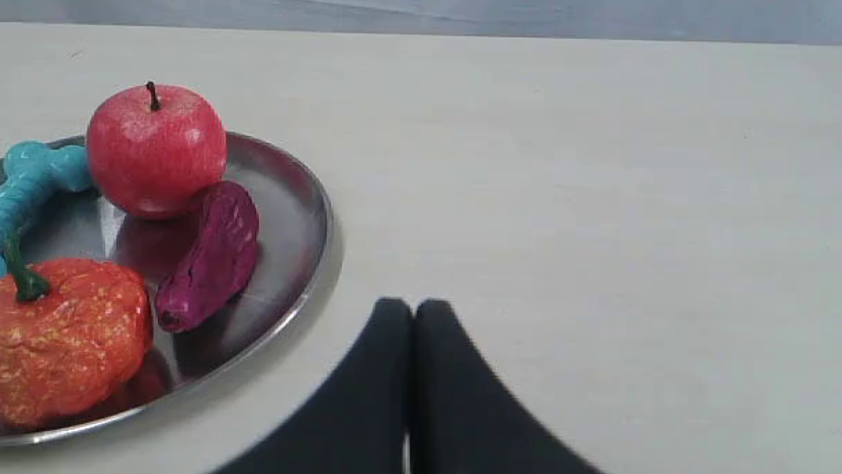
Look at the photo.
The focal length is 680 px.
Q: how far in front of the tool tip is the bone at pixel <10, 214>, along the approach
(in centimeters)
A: 25.7
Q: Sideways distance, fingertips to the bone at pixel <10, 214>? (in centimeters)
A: 21.6 to the left
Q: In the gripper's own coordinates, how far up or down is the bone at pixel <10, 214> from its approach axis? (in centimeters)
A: 8.1 down
